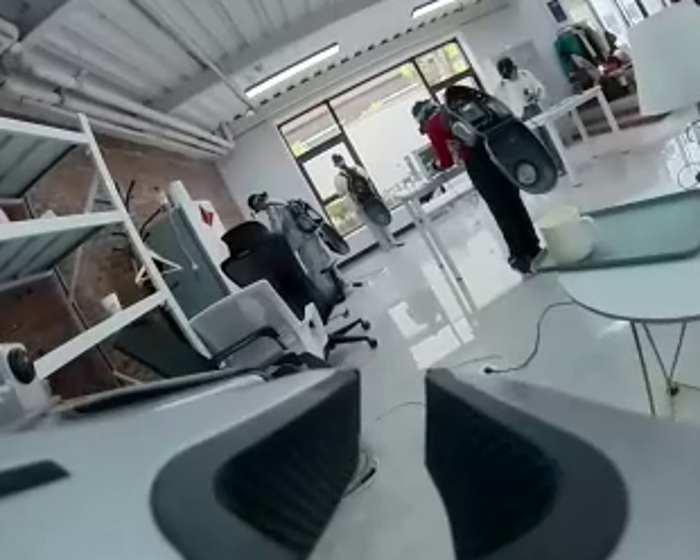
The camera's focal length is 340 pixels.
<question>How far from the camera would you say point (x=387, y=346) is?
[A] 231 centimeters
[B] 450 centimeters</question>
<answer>[A] 231 centimeters</answer>
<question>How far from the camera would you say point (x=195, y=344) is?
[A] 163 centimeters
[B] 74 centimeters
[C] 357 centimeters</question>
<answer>[A] 163 centimeters</answer>
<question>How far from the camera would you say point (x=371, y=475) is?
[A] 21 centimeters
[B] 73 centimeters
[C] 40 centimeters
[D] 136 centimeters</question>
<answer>[D] 136 centimeters</answer>
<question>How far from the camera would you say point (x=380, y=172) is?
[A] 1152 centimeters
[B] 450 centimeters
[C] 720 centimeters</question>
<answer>[B] 450 centimeters</answer>
